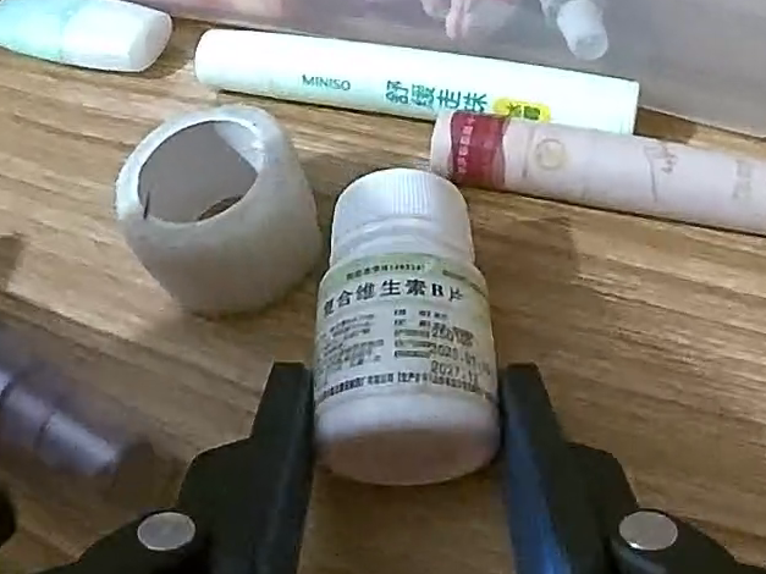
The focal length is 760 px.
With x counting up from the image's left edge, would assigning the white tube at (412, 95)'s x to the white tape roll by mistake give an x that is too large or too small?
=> too large
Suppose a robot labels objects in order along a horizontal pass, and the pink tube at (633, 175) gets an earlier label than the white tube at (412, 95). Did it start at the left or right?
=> right
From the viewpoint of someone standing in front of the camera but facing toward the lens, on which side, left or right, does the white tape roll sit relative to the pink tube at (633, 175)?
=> right
